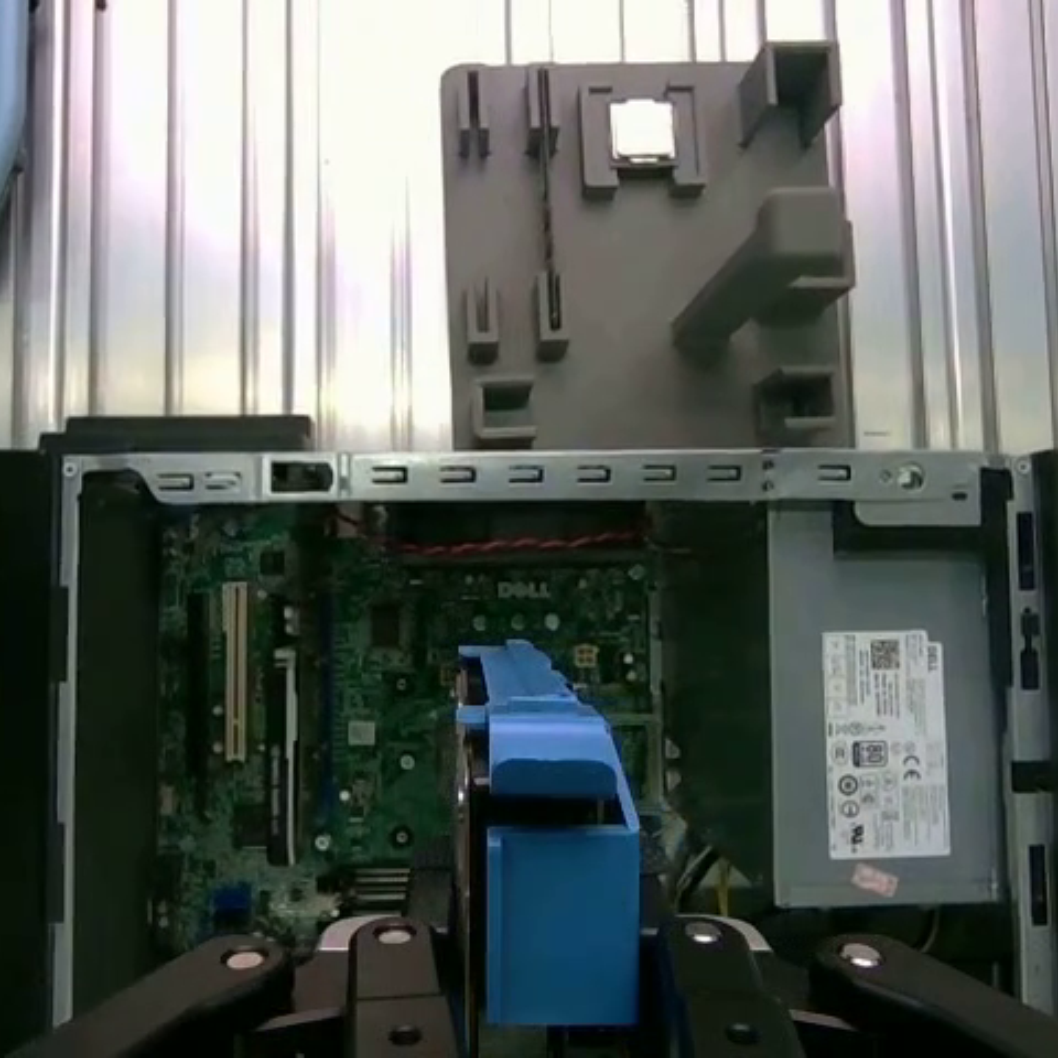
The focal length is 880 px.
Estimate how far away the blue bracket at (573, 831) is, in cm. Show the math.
Actual size ≈ 2.1 cm
Opposite edges: (488, 840), (637, 826)
Size in pixels = √((637 - 488)² + (840 - 826)²) = 150 px
Distance = focal length · actual size / size in pixels = 880 · 2.1 / 150 = 12.3 cm
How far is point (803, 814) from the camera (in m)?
0.298
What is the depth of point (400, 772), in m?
0.432
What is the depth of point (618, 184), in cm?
46.1
